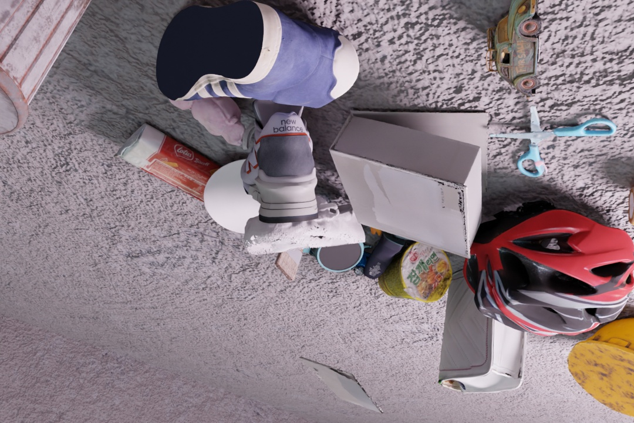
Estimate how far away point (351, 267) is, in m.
0.907
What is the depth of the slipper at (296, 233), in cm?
69.7
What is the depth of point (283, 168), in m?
0.580
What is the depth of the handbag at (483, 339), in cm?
90.6
